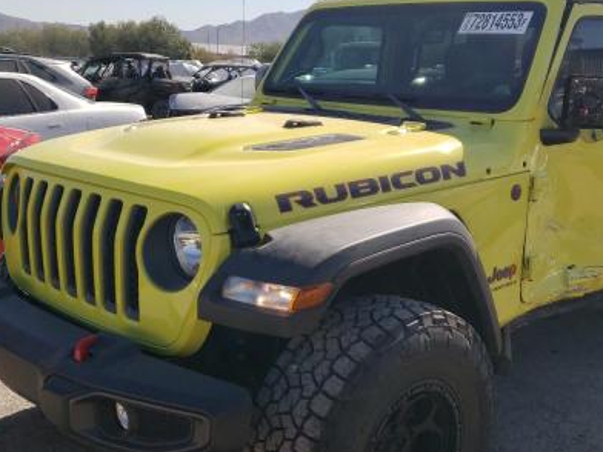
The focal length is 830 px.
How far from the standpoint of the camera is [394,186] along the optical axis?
278 cm

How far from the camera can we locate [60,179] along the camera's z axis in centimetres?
293

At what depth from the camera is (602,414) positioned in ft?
12.7

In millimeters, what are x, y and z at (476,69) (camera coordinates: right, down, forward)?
(729, -652, 3452)

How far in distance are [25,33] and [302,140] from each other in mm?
70802

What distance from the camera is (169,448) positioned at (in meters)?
2.28

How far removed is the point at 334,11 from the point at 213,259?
2.18 metres

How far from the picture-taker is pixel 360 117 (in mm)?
3579

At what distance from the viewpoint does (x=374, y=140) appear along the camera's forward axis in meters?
3.03

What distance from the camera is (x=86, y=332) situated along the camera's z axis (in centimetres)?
260

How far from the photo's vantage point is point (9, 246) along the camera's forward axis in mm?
3208

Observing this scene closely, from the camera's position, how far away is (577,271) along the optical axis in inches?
142

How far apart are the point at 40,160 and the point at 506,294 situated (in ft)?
6.01

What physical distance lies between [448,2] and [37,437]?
104 inches

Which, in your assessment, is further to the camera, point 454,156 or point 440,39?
point 440,39

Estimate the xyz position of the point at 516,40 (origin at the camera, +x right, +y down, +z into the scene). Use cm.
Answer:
(88, -76, 338)

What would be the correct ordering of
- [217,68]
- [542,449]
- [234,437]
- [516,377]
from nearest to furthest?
[234,437]
[542,449]
[516,377]
[217,68]

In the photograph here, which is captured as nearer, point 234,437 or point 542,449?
point 234,437

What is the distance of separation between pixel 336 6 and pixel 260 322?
2392 millimetres

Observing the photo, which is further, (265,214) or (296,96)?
(296,96)

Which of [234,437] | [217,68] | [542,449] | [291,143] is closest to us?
[234,437]

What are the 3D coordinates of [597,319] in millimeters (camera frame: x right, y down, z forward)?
(1934, 605, 5251)

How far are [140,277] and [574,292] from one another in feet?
6.75
